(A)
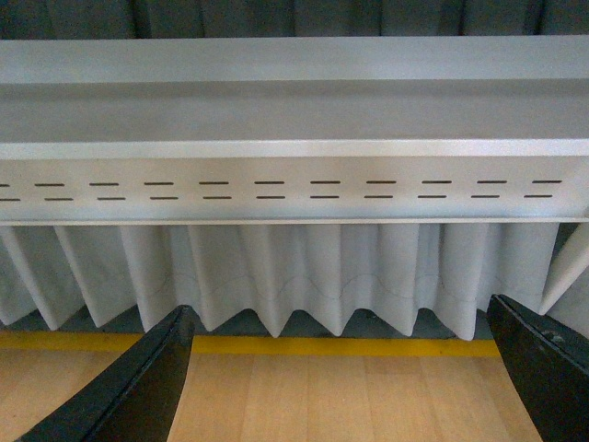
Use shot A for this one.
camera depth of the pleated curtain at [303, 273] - 78.7 centimeters
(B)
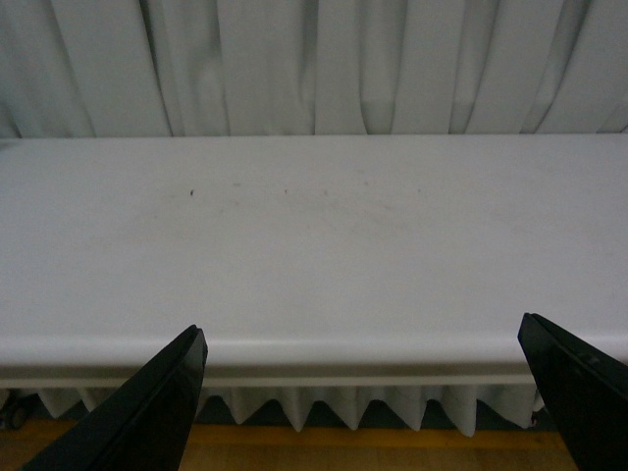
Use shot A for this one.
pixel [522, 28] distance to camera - 50.3 centimeters
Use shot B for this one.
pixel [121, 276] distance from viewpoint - 38.6 centimeters
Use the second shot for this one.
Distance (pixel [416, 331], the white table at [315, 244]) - 15.2 centimeters
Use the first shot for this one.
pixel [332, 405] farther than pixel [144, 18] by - 14.3 centimeters
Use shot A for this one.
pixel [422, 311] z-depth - 81.3 centimeters
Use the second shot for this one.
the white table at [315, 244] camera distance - 42.4 centimeters
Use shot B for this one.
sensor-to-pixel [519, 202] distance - 49.7 centimeters
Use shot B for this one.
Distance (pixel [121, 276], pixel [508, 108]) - 60.9 centimeters
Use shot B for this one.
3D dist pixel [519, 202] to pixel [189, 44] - 51.1 centimeters
